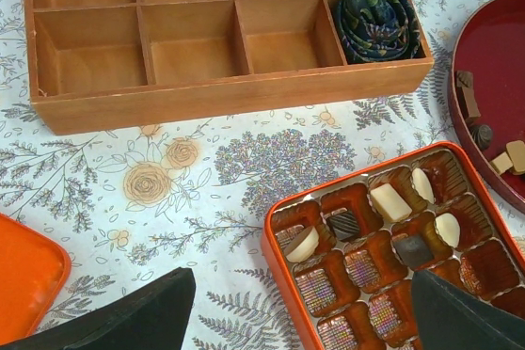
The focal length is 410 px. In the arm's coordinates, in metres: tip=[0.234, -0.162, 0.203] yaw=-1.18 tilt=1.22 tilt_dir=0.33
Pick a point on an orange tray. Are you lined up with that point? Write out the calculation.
Orange tray: pixel (343, 289)
Where the gripper would land, going straight down: (267, 324)
Error right in the picture: about 0.061 m
Error up in the picture: about 0.028 m
Picture right, in the arm's axes = (cos(yaw), sin(yaw)) = (cos(-1.18), sin(-1.18)) = (0.381, -0.925)
Picture up, in the arm's axes = (-sin(yaw), cos(yaw)) = (0.925, 0.381)
Move = error right * picture right + error up * picture up = 0.061 * (0.381, -0.925) + 0.028 * (0.925, 0.381) = (0.049, -0.046) m
Goal = tip + move = (0.234, -0.162) + (0.049, -0.046) = (0.283, -0.208) m
Length of the move = sqrt(0.049^2 + (-0.046)^2) = 0.067 m
Lined up (within 0.02 m)? 0.067 >= 0.02, so no
